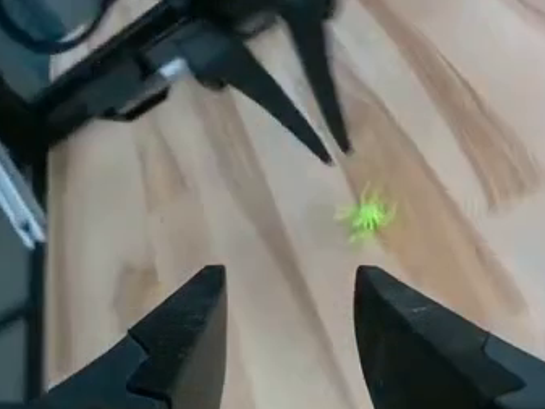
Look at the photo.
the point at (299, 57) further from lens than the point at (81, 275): Nope
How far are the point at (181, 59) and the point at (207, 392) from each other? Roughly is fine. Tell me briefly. About 206 millimeters, straight-line.
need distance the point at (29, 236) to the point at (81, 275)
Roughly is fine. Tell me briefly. Around 82 millimeters.
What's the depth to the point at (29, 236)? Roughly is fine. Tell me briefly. 432 millimeters or so.
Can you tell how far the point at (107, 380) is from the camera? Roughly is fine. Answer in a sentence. It's about 62 millimeters away.
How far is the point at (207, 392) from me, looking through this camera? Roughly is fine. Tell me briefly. 82 millimeters or so.
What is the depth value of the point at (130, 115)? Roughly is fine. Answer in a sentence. The camera is 274 millimeters from the point at (130, 115).
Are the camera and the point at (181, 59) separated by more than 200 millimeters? Yep
